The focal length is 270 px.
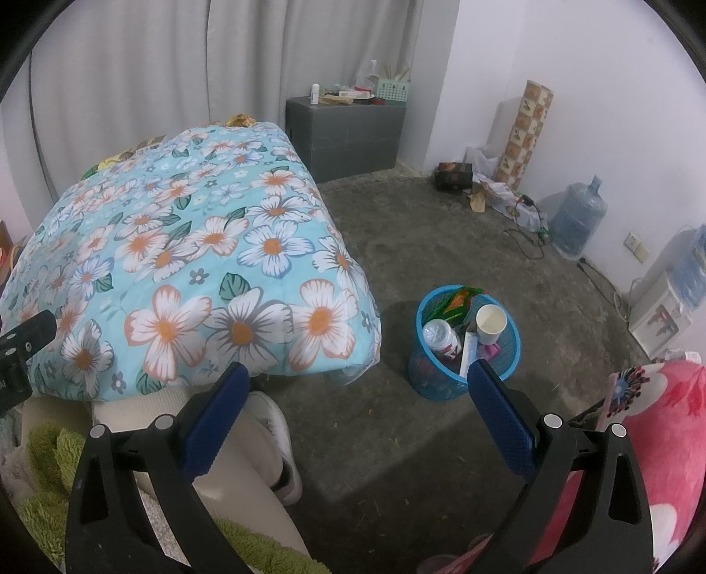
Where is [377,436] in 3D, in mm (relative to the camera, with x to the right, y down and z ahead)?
(47, 354, 621)

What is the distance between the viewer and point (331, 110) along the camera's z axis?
3.372 ft

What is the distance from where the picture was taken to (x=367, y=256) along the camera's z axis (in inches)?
39.62

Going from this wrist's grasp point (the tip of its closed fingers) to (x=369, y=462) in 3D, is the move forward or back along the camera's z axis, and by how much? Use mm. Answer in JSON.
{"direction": "forward", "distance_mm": 449}

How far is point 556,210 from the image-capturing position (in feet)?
4.304

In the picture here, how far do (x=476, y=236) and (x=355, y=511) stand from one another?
1.199 meters

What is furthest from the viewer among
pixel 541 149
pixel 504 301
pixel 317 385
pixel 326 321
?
pixel 541 149

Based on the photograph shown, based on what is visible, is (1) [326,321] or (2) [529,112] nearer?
(1) [326,321]

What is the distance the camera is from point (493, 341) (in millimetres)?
618

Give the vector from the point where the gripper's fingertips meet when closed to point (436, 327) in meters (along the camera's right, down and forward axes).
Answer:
(0.176, 0.037, 0.471)

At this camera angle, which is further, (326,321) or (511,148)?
(511,148)

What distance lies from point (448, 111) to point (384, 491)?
172.9 centimetres

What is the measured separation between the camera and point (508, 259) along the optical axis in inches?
44.21

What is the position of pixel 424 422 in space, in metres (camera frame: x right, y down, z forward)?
(0.175, 0.338, 0.654)

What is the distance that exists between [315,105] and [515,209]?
1.214 metres

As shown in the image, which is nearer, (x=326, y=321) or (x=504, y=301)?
(x=326, y=321)

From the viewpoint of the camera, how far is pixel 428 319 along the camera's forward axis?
25.96 inches

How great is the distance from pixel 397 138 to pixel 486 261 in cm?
86.3

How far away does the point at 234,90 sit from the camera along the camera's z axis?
86.8 cm

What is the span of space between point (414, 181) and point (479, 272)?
709 mm

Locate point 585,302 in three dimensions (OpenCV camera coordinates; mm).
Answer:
(1159, 36, 1038)

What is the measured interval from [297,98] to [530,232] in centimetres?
148.8

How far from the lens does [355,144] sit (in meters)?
1.247

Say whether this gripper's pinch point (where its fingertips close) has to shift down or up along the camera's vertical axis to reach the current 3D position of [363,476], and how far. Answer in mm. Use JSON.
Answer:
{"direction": "down", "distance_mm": 400}

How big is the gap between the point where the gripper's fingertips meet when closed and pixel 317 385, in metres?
0.604

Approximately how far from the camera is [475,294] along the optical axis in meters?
0.653

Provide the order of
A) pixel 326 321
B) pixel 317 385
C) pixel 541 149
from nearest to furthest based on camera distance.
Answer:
pixel 326 321, pixel 317 385, pixel 541 149
